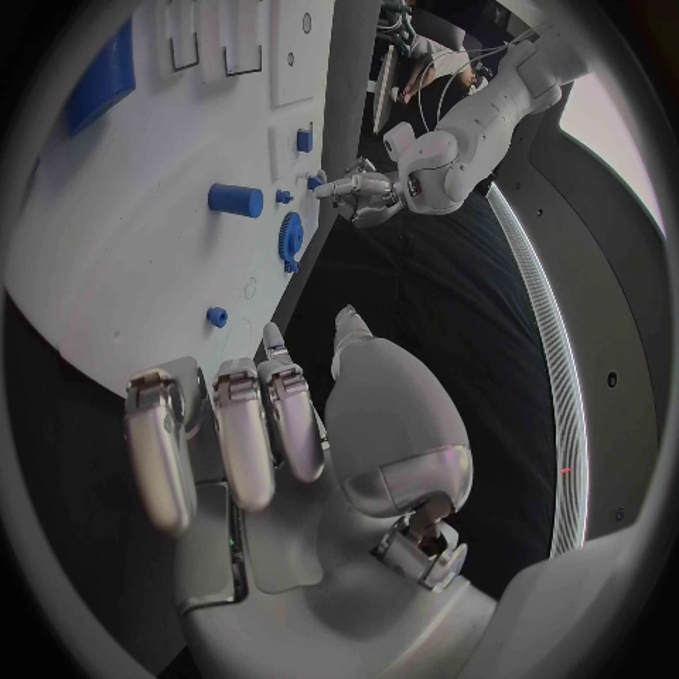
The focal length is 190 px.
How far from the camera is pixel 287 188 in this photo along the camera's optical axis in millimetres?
224

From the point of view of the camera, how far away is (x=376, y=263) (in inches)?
37.08

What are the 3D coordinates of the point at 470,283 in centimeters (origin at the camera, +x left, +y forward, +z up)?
(-89.4, 103.9, 29.6)

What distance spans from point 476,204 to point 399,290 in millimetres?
2122

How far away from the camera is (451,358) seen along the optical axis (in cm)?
79.9

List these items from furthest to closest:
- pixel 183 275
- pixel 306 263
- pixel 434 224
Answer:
pixel 434 224
pixel 306 263
pixel 183 275

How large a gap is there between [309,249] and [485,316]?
1131mm

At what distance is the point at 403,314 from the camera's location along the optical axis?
0.849 meters

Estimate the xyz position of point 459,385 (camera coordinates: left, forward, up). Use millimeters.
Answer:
(-572, 751, -169)

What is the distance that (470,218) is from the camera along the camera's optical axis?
1520 millimetres

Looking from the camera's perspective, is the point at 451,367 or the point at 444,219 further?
the point at 444,219

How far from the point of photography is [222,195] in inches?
3.95

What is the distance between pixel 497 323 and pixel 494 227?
150.8 cm

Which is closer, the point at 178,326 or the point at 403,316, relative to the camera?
the point at 178,326

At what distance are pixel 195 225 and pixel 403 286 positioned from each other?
943 mm

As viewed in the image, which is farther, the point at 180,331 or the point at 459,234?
the point at 459,234

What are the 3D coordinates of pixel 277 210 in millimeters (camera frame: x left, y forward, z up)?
(74, 219, 135)

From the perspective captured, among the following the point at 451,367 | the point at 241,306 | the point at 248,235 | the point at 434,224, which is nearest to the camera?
the point at 248,235

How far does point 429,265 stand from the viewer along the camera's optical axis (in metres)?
1.022

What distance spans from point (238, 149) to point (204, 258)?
77 mm

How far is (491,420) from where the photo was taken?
69.7cm

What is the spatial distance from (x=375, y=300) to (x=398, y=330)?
15.1 centimetres

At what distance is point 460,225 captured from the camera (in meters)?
1.371
